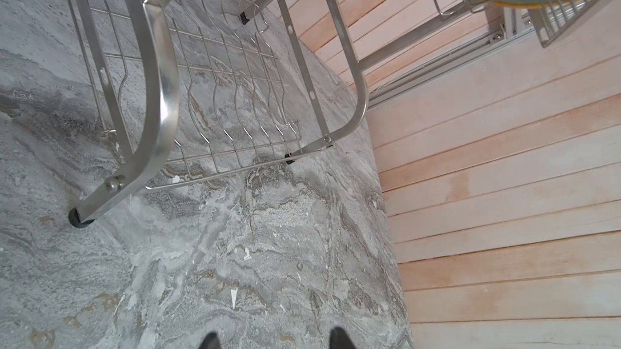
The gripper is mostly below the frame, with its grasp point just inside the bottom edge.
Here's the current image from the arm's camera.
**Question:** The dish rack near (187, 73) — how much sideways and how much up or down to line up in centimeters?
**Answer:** left: 10.6 centimetres and up: 2.6 centimetres

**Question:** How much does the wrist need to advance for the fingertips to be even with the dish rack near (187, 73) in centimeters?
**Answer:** 30.7 centimetres

